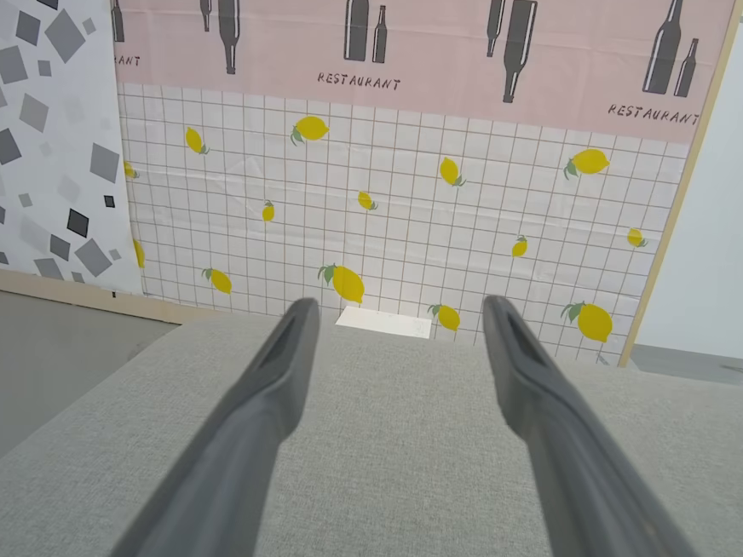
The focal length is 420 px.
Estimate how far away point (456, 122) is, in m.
0.87
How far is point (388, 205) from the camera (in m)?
0.95
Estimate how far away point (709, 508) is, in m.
0.29
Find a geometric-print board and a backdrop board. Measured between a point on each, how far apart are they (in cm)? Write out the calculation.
Geometric-print board: at (23, 41), depth ≈ 94.1 cm
Backdrop board: at (409, 147), depth ≈ 90.0 cm
Offset across the image ≈ 95.1 cm
Depth offset = 94.1 − 90.0 = 4.1 cm
Distance = √(offset across the image² + depth offset²) = √(95.1² + 4.1²) = 95.2 cm
